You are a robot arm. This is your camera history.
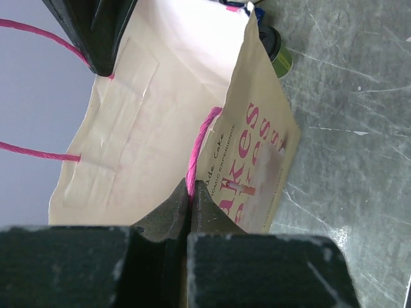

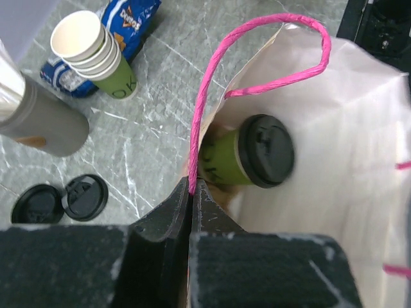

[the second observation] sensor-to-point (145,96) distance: 52.4 cm
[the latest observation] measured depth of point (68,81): 50.4 cm
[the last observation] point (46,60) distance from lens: 61.5 cm
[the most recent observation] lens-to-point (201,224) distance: 8.2 cm
